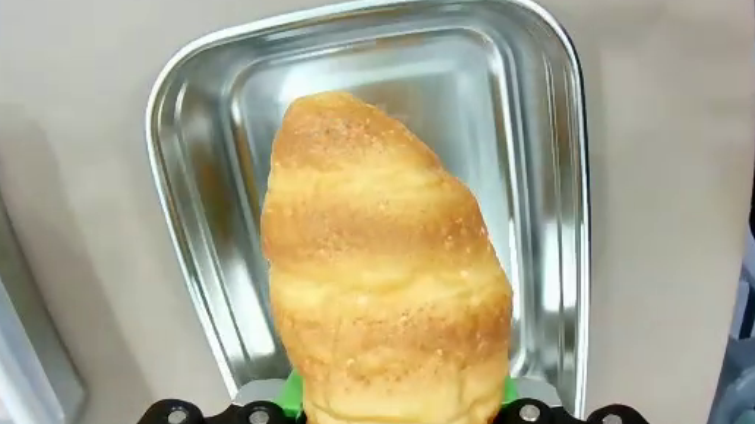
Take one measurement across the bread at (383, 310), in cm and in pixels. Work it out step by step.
True size ≈ 4.8 cm
Endpoints: (274, 324), (511, 295)
Apparent size = √((511 − 274)² + (324 − 295)²) = 239 px
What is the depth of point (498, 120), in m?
0.19
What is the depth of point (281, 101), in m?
0.19
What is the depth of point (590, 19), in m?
0.19
